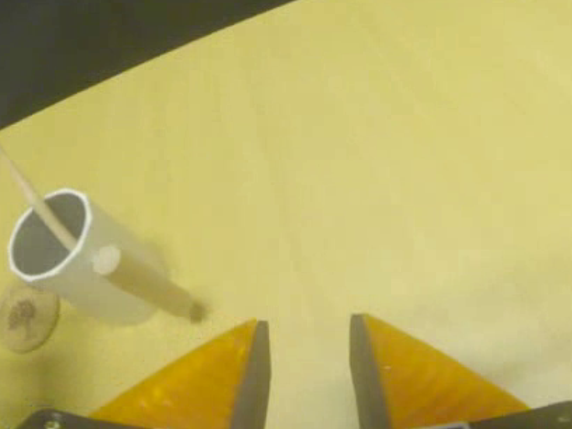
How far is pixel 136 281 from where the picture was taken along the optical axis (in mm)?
247

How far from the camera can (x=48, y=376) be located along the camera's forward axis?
1.063 feet

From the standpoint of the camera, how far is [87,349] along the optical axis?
0.330 meters

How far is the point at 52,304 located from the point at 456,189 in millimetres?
346

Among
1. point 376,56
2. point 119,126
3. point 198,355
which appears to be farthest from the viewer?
point 119,126

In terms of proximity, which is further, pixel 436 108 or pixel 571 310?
pixel 436 108

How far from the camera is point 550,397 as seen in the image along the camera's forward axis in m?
0.213

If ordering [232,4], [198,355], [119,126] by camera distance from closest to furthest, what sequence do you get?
[198,355] → [119,126] → [232,4]

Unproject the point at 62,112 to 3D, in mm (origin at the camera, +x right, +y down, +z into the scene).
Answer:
(-307, -149, 566)

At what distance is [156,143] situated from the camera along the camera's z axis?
0.453 meters

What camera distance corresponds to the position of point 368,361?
133 millimetres

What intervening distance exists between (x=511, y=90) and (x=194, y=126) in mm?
302

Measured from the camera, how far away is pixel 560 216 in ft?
0.890

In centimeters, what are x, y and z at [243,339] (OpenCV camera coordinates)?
(-1.4, 4.6, 14.4)

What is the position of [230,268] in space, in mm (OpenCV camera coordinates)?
(-40, 45, 339)

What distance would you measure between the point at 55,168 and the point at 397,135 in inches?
15.00

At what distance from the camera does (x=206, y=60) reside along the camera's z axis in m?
0.519

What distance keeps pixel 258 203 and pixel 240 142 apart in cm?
8.4

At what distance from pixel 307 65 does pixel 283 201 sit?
0.615 ft

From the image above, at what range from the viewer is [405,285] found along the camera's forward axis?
0.287 m

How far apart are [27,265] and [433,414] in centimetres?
27.6

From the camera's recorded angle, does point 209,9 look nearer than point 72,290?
No

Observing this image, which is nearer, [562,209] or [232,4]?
[562,209]
